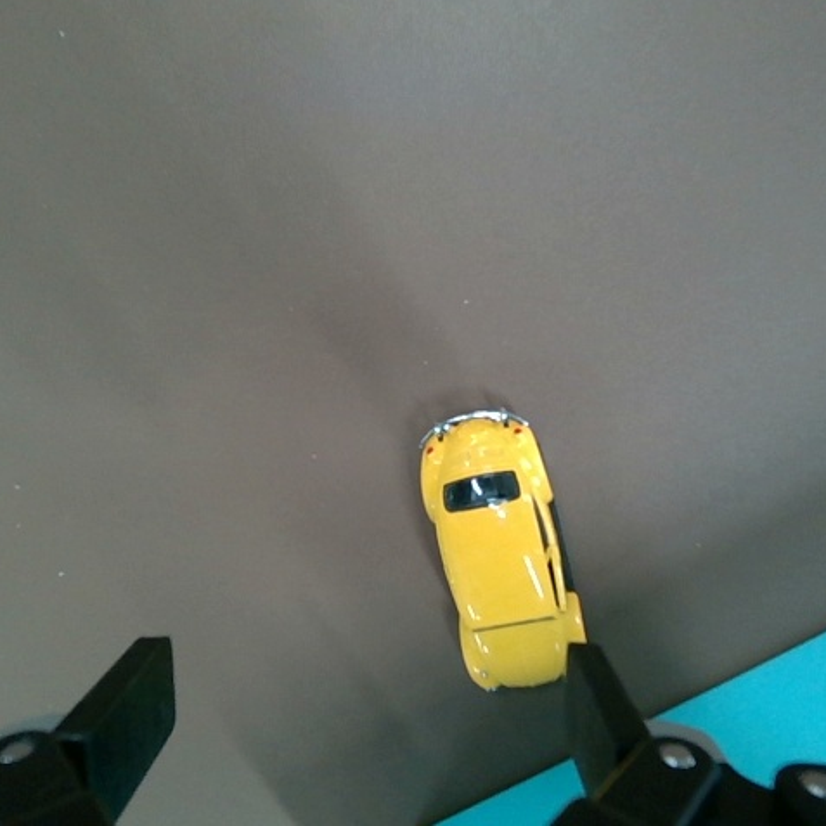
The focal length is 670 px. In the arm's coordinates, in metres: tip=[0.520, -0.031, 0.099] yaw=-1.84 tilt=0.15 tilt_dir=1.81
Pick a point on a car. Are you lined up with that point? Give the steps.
Car: pixel (497, 549)
Where the gripper would land: (423, 516)
Error right in the image ≈ 0.029 m
Error up in the image ≈ 0.000 m
Image right, in the arm's axes = (cos(yaw), sin(yaw)) = (cos(-1.84), sin(-1.84)) = (-0.266, -0.964)
Image up, in the arm's axes = (-sin(yaw), cos(yaw)) = (0.964, -0.266)
Move = error right × image right + error up × image up = 0.029 × (-0.266, -0.964) + 0.000 × (0.964, -0.266) = (-0.008, -0.028) m
Target = tip + move = (0.520, -0.031) + (-0.008, -0.028) = (0.512, -0.059) m
Distance to move = √((-0.008)² + (-0.028)²) = 0.029 m
Lined up (within 0.02 m)? 0.029 ≥ 0.02, so no
